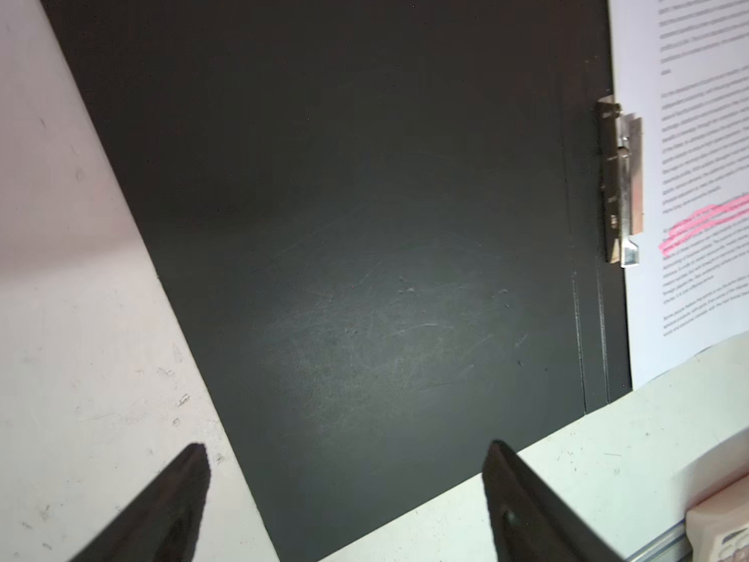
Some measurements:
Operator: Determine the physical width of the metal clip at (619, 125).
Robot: Around 2.8 cm across.
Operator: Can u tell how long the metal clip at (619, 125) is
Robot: Probably 9.9 cm.
